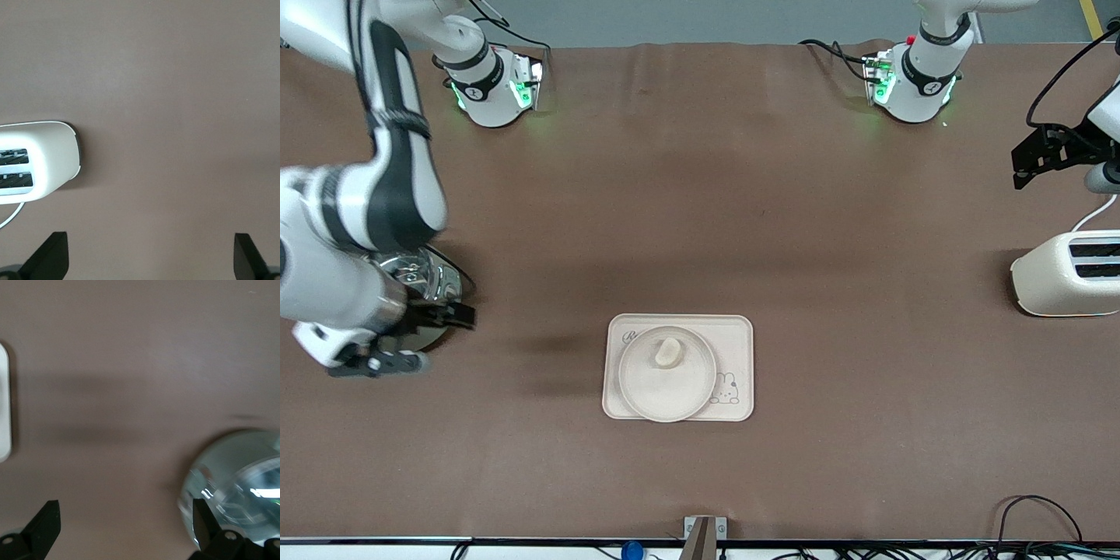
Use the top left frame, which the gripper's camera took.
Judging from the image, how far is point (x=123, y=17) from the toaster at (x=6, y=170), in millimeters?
375

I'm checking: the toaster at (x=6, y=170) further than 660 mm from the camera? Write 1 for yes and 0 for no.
0

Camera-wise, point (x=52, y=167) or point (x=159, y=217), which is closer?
point (x=52, y=167)

